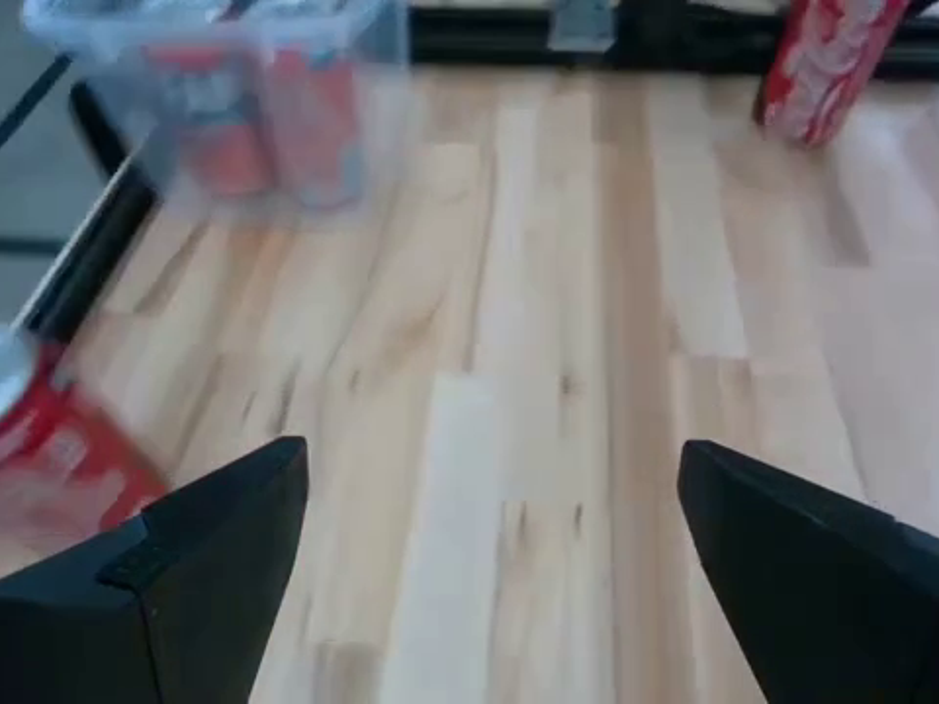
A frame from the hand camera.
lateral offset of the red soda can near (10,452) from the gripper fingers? Looks like 15.8 centimetres to the left.
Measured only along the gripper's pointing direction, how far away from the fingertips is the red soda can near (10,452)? Roughly 9.7 centimetres ahead of the tips.
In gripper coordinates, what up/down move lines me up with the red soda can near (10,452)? Move the gripper 5.0 centimetres down.
